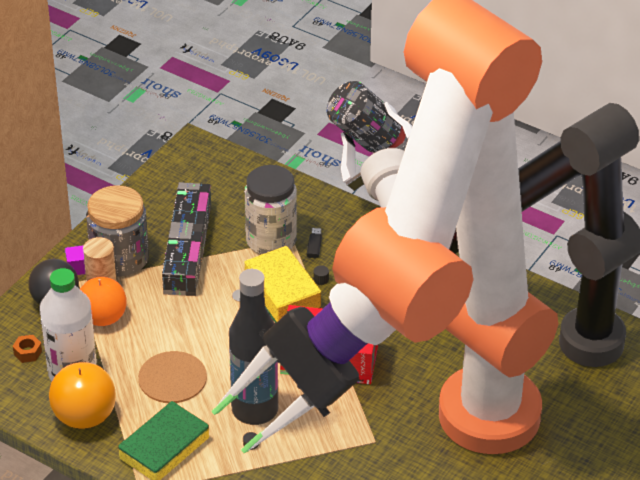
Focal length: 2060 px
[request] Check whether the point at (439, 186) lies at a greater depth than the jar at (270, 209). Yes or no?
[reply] no
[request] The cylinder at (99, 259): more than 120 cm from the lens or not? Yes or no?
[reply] yes
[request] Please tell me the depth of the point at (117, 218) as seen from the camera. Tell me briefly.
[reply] 272 cm, roughly.
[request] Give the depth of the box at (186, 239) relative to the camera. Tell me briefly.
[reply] Close to 278 cm.
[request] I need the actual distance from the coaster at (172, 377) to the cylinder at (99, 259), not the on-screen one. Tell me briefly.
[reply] Approximately 19 cm.
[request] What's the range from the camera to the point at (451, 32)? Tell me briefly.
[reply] I'd say 211 cm.
